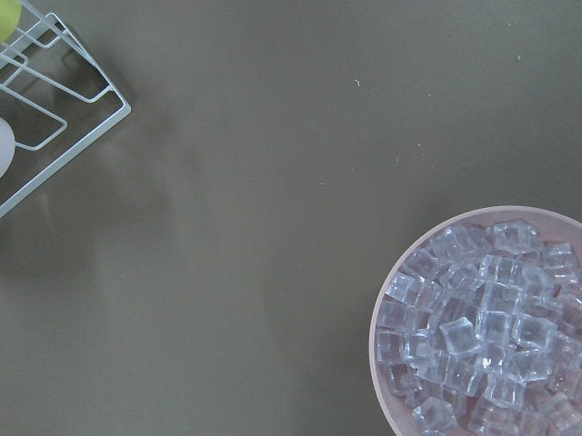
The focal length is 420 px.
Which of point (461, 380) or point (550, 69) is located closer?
point (461, 380)

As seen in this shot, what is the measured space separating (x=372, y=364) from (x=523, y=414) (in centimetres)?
13.5

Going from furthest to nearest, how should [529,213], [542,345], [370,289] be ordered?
[370,289]
[542,345]
[529,213]

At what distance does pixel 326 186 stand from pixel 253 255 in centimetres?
9.5

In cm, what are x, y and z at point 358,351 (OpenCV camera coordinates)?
(6.1, 12.0, 38.5)

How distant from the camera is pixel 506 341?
319 millimetres

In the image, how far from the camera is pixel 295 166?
0.406 meters

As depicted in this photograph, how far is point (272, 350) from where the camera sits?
39.0 cm

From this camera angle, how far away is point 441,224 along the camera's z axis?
29.9 centimetres

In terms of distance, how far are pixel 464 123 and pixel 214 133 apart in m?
0.239

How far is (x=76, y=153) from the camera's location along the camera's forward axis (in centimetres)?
42.0

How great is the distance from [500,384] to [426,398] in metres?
0.057

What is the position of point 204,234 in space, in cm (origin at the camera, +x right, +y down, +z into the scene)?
(-8.3, 1.4, 40.4)

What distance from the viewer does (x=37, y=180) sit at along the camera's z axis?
412 mm

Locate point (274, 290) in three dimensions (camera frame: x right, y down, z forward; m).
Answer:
(-0.016, 0.065, 0.395)

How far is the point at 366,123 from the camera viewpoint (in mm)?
406

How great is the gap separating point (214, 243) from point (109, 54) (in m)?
0.222

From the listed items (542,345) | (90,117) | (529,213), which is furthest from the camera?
(90,117)

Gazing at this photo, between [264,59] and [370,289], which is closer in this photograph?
[370,289]

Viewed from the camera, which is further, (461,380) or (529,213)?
(461,380)

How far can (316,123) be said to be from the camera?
1.340 feet

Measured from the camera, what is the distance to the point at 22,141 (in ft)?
1.379

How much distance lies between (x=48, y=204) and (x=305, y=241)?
25.5cm
